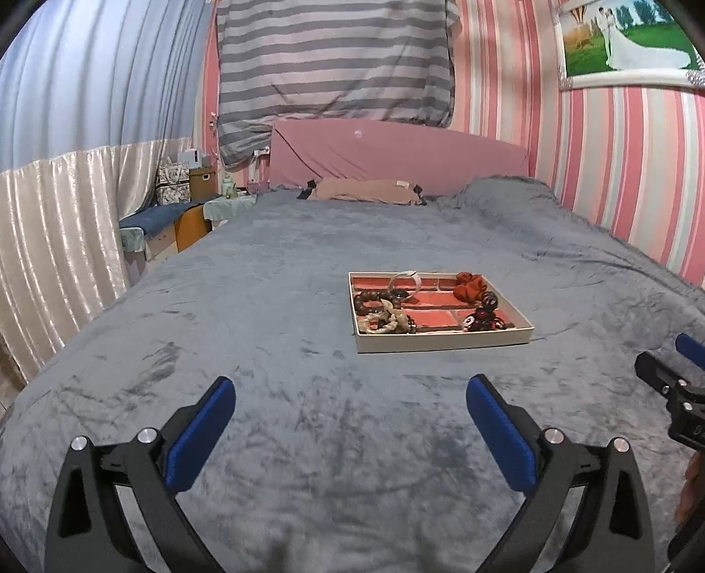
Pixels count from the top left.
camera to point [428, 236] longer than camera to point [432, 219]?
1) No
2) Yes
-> 1
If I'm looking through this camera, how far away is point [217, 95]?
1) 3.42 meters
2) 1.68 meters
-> 2
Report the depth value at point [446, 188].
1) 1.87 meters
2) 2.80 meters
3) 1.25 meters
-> 1
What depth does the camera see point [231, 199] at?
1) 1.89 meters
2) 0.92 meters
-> 1
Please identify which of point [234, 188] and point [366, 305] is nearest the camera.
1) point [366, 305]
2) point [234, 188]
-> 1
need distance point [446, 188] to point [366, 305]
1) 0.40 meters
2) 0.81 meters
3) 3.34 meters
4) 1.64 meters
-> 4
